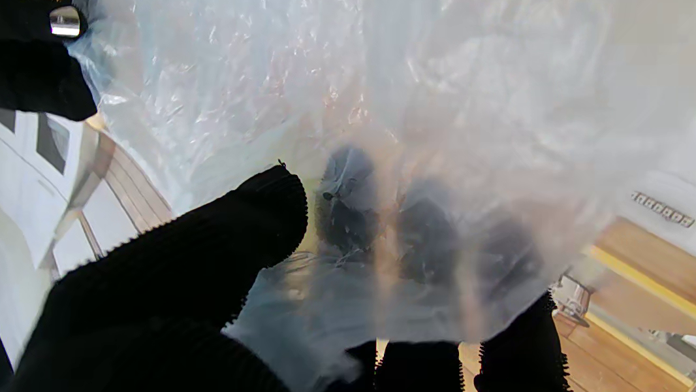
camera to the spot at (601, 246) distance pls
1: 1.045 m 2: 0.584 m 3: 0.327 m 4: 1.870 m
3
camera to the spot at (670, 349) distance pls
1: 0.295 m 2: 0.158 m
1
camera to the spot at (638, 281) distance pls
1: 0.450 m 2: 0.311 m
2
camera to the spot at (113, 216) distance pls
1: 6.550 m 2: 1.476 m 3: 3.110 m 4: 0.701 m
4
